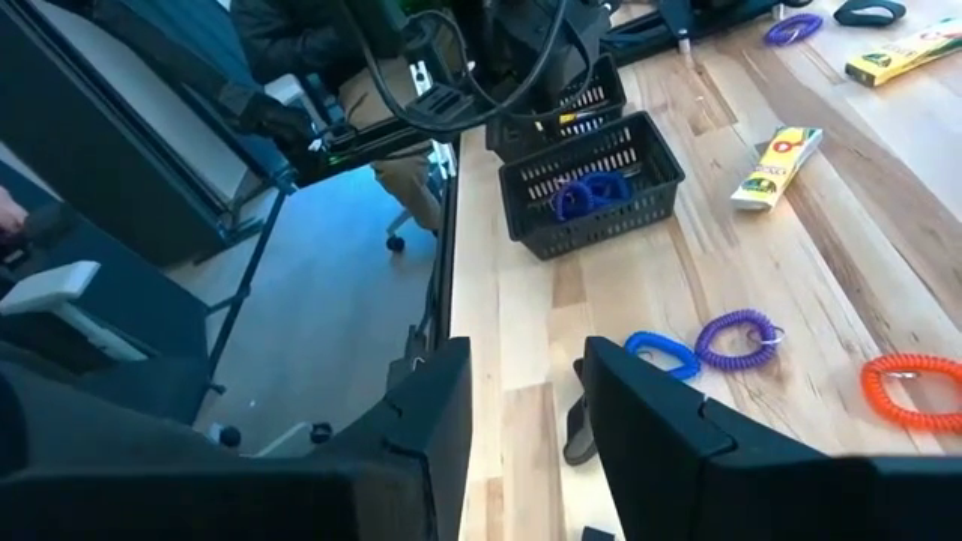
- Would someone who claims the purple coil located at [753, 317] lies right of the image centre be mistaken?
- No.
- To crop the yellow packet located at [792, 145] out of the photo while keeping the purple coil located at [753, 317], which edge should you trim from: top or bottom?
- Top.
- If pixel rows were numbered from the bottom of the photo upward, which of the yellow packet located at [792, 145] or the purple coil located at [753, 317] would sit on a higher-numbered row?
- The yellow packet.
